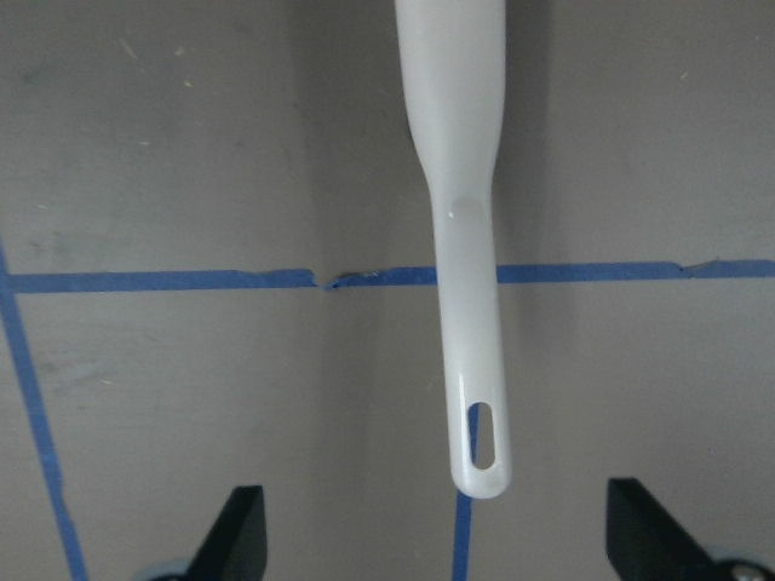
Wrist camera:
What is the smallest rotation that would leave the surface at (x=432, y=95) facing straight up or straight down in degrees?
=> 16
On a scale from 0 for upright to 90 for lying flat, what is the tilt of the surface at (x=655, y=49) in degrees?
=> 90
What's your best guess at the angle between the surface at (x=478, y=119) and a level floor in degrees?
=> 7
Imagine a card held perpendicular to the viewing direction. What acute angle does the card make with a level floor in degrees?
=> 21
